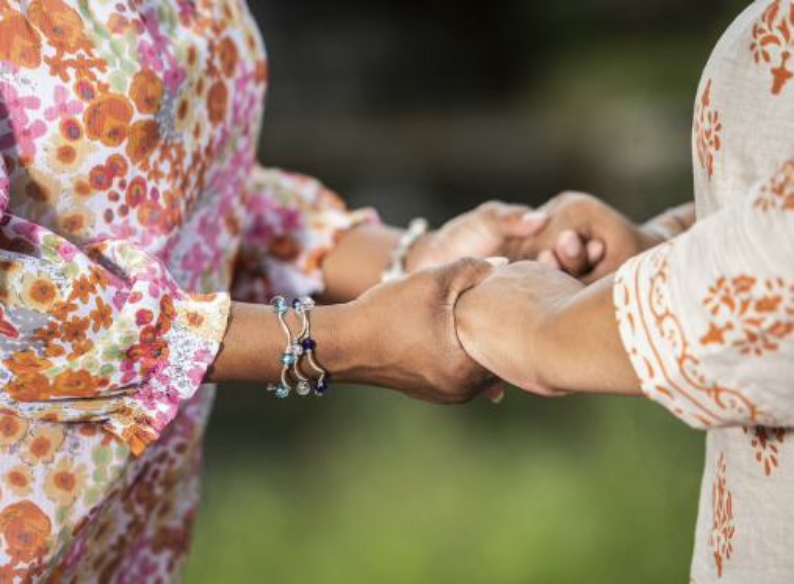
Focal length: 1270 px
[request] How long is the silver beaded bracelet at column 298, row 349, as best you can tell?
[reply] 6.4 centimetres
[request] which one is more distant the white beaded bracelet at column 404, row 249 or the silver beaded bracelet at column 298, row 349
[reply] the white beaded bracelet
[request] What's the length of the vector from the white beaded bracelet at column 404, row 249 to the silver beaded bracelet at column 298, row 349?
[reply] 30.0 centimetres
